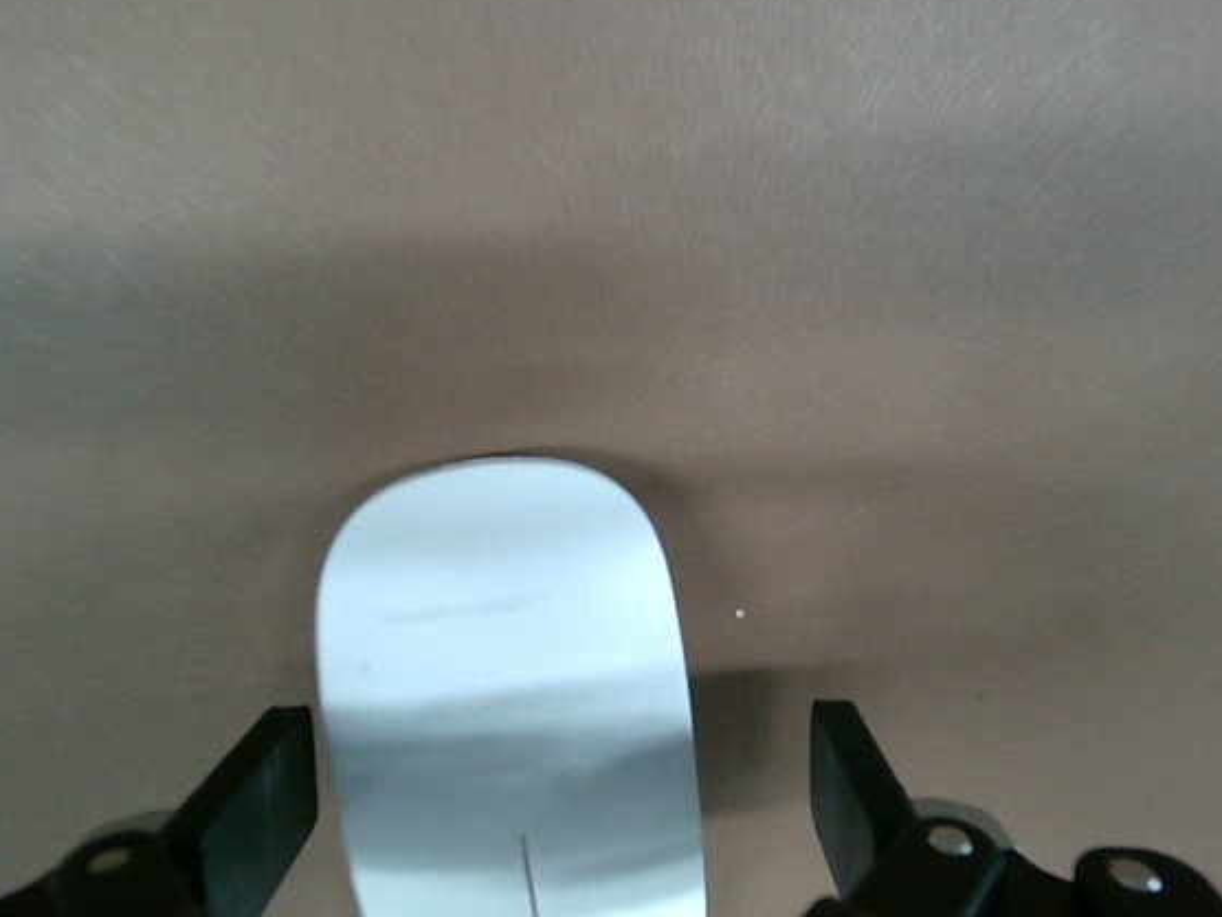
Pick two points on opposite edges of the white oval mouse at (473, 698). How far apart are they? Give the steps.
Real span ≈ 5.9 cm
Endpoints: (324, 712), (687, 679)
Span in pixels = √((687 − 324)² + (712 − 679)²) = 364 px
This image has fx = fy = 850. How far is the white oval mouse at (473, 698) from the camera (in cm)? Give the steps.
Distance = focal length × real span ÷ span in pixels = 850 × 5.9 ÷ 364 = 13.8 cm
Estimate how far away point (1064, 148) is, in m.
0.139
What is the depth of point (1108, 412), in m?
0.150
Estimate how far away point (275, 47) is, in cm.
12.7
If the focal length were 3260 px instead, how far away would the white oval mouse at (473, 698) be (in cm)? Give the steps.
Distance = focal length × real span ÷ span in pixels = 3260 × 5.9 ÷ 364 = 52.8 cm
